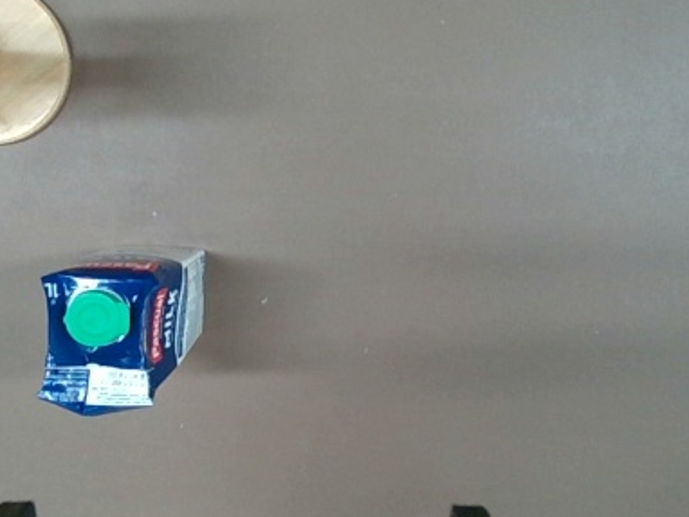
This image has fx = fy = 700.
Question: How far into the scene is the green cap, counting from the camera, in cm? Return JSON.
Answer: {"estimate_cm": 38}

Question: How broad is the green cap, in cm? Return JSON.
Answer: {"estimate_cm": 4}

